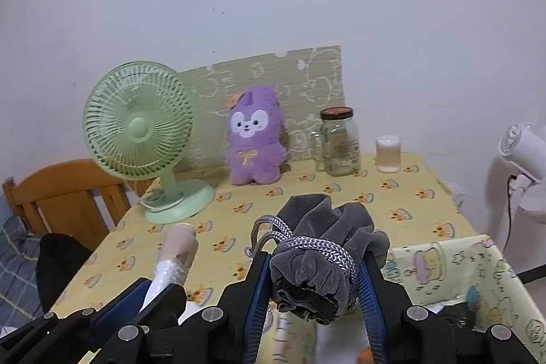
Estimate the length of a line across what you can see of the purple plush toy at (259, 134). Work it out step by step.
Physical size ≈ 12.1 cm
Opposite edges: (227, 135), (280, 134)
Apparent size = √((280 - 227)² + (135 - 134)²) = 53 px
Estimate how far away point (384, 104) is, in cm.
66.5
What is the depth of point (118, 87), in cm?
36.8
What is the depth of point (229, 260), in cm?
40.6
